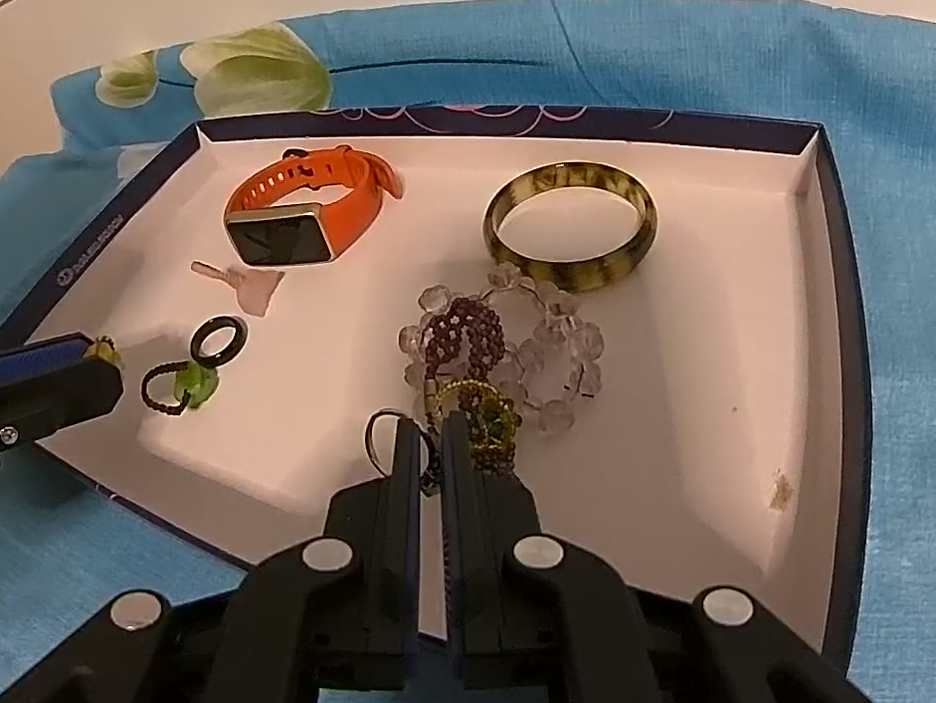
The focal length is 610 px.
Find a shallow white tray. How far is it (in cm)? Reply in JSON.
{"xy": [710, 461], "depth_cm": 14.1}
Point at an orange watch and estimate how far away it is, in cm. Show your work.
Pixel: (269, 232)
Edge pixels: (239, 255), (377, 157)
Apparent size = √((377 - 239)² + (255 - 157)²) = 169 px
Actual size ≈ 6.9 cm
Depth = focal length × actual size / apparent size = 610 × 6.9 / 169 = 24.9 cm
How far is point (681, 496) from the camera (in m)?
0.136
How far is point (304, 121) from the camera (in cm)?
27.5
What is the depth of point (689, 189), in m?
0.210
